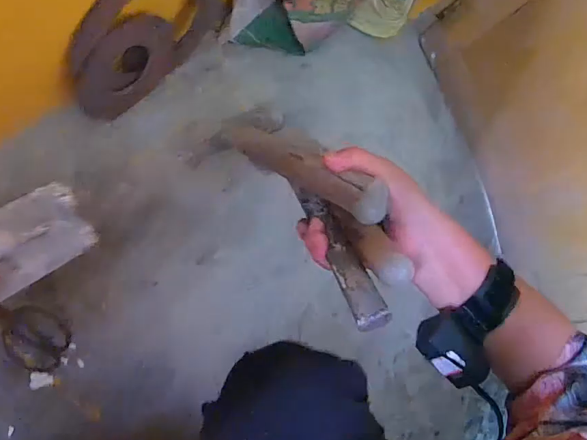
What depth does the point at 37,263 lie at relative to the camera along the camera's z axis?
0.366 m

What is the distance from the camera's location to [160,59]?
0.588m

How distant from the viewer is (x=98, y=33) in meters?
0.426

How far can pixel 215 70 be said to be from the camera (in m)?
0.692

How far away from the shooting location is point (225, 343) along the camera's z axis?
0.624m

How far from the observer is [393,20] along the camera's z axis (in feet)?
2.689

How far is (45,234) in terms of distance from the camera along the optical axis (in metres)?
0.374

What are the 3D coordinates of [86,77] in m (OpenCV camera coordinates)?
(-0.257, -0.185, 0.468)

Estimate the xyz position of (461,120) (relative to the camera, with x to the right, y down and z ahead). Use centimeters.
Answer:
(41.4, -21.8, 92.6)

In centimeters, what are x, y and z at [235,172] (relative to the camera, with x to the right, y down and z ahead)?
(-9.6, -7.9, 69.2)

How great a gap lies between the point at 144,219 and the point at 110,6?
32.2cm

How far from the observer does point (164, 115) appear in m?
0.643

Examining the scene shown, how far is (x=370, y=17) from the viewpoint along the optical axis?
2.665ft
